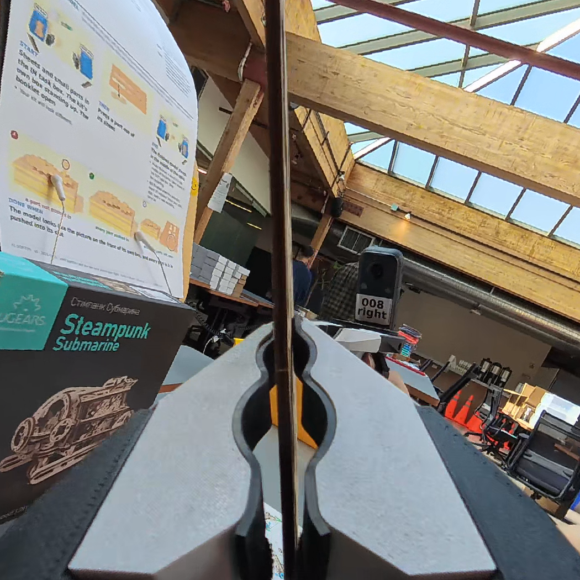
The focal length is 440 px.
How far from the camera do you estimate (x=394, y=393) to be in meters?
0.10

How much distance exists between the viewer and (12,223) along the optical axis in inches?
14.95

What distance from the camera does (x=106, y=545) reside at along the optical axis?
0.205ft

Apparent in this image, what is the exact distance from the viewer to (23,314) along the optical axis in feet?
0.74

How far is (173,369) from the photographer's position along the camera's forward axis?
31.74 inches

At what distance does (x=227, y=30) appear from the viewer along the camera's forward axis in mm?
5441

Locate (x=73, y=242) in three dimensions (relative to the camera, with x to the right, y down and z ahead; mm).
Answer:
(-209, -40, 443)

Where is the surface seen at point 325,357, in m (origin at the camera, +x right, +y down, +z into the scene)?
(0.009, 0.018, 0.111)

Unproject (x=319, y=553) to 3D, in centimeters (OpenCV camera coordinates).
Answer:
(0.5, 4.4, 6.7)

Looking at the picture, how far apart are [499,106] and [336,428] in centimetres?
521.8

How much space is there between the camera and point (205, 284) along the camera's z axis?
3413 millimetres

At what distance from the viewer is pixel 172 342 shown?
368 millimetres

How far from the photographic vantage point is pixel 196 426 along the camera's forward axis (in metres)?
0.09
